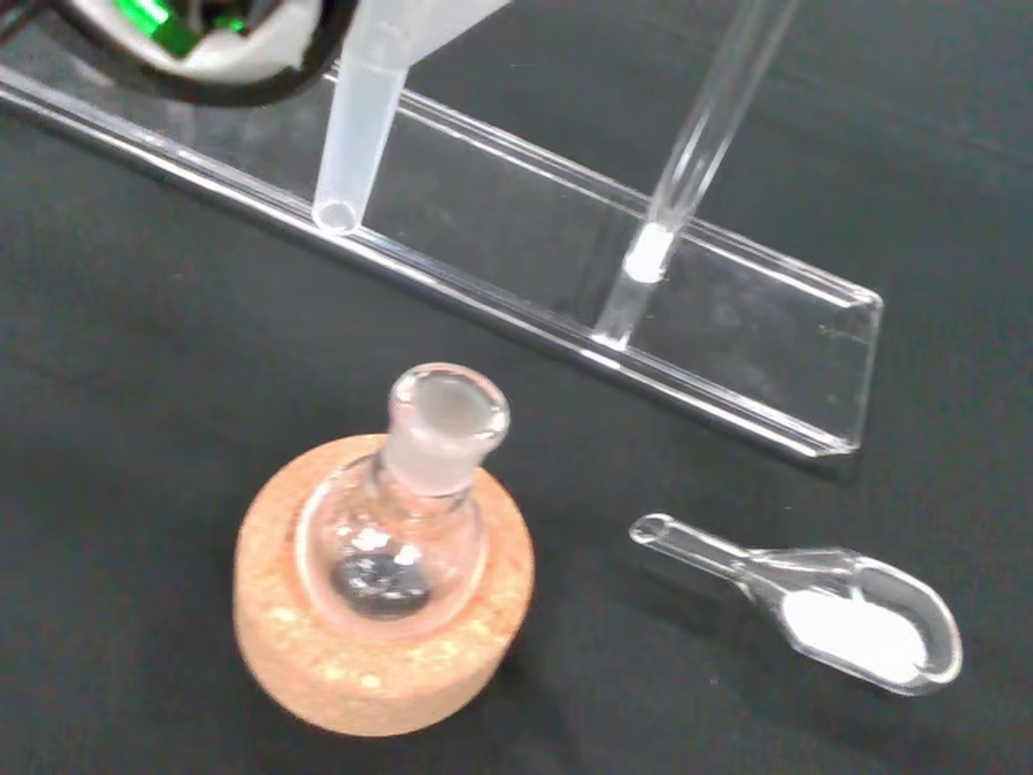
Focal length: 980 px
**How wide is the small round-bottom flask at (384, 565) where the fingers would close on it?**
That'd be about 0.082 metres.

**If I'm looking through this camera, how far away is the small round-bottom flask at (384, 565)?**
Roughly 0.247 metres from the viewpoint.

